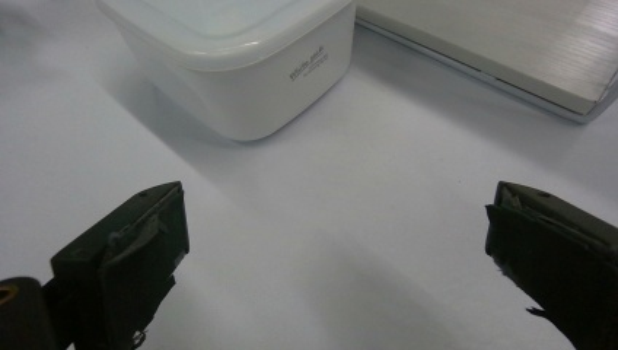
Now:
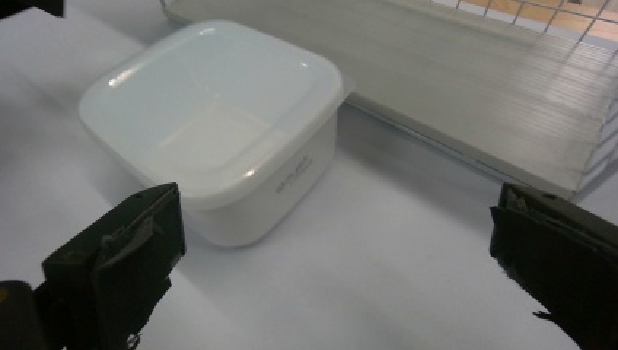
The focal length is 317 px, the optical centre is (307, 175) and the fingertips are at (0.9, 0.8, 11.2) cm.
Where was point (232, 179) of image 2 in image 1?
[241, 44]
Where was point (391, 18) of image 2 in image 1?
out of view
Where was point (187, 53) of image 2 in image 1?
out of view
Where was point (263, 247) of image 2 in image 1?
[269, 146]
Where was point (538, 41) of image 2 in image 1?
out of view
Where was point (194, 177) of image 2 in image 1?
[200, 39]
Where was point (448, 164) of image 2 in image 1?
[465, 82]
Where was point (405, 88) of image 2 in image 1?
[425, 8]
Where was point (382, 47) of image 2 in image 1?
out of view
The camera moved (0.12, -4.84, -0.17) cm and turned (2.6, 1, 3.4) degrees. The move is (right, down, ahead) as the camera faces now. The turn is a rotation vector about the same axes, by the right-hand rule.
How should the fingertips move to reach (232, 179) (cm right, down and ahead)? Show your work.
Same point in image 1: (241, 44)
Lens distortion: small
With the camera's turn undone = (241, 44) rotated by (-2.6, -1, -3.4) degrees = (229, 64)
Disparity in y = 64 - 179 = -115 px
Pixels from centre = 64 - 175 = -111 px
Depth = (focal length * move down - pixels from centre * move ahead) / disparity = (317 * (-4.84) - (-111) * (-0.17)) / (-115) = (-1534.28 - 18.87) / (-115) = -1553.15 / (-115) = 13.5 cm
Right of the camera = (x - centre x) * depth / focal length = (232 - 307) * 13.5 / 317 = -3.2 cm
Down from the camera = (y - centre y) * depth / focal length = (179 - 175) * 13.5 / 317 = 0.2 cm
From the fingertips = (right, down, depth) - fingertips = (-3.2, 0.2, 13.5) - (0.9, 0.8, 11.2) = (-4.1, -0.6, 2.3) cm
Would closing now pinch that exact spot? no
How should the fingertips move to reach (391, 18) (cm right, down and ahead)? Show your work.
Same point in image 1: out of view, so can't triangulate
Depth by eye ≈ 28.9 cm
Right of the camera ≈ 7.7 cm
Down from the camera ≈ -14.5 cm
From the fingertips = (right, down, depth) - fingertips = (7.7, -14.5, 28.9) - (0.9, 0.8, 11.2) = (6.8, -15.3, 17.7) cm
Would closing now pinch that exact spot? no
